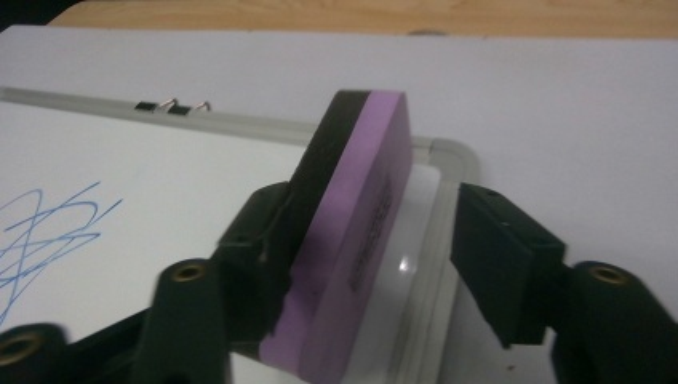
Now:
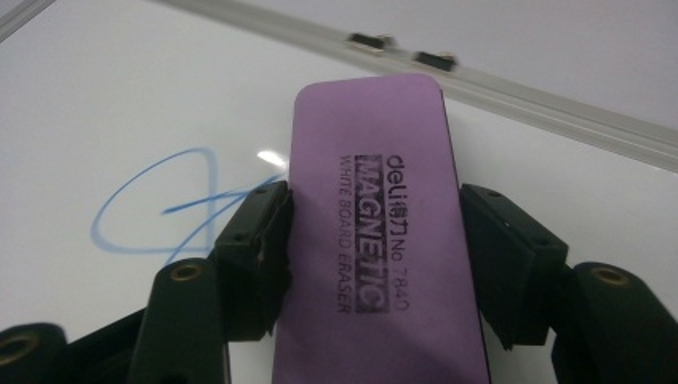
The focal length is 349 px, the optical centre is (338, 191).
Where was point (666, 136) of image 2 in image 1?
[293, 125]
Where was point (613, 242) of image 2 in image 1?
[245, 190]
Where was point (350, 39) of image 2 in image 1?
[136, 106]
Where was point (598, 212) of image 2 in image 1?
[244, 175]
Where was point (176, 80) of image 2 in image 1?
[33, 152]
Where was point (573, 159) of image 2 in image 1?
[240, 149]
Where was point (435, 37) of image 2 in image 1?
[201, 94]
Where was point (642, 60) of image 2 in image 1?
[315, 83]
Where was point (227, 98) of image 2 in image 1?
[61, 157]
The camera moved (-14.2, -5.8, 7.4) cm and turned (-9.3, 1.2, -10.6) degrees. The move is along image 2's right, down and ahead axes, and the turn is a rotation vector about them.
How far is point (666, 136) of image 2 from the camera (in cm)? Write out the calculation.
Match in image 1: (293, 125)
Lens distortion: small
Corrected for the turn = (293, 125) rotated by (9.3, -1.2, 10.6) degrees = (302, 56)
Disparity in x = 302 - 666 = -364 px
Pixels from centre = 302 - 338 = -36 px
Depth = (focal length × move right - pixels from centre × move ahead) / disparity = (349 × (-14.2) - (-36) × 7.4) / (-364) = (-4955.8 - (-266.4)) / (-364) = -4689.4 / (-364) = 12.9 cm
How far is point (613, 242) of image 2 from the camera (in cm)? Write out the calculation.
Match in image 1: (245, 190)
Lens distortion: small
Corrected for the turn = (245, 190) rotated by (9.3, -1.2, 10.6) degrees = (243, 115)
Disparity in x = 243 - 613 = -370 px
Pixels from centre = 243 - 338 = -95 px
Depth = (focal length × move right - pixels from centre × move ahead) / disparity = (349 × (-14.2) - (-95) × 7.4) / (-370) = (-4955.8 - (-703)) / (-370) = -4252.8 / (-370) = 11.5 cm
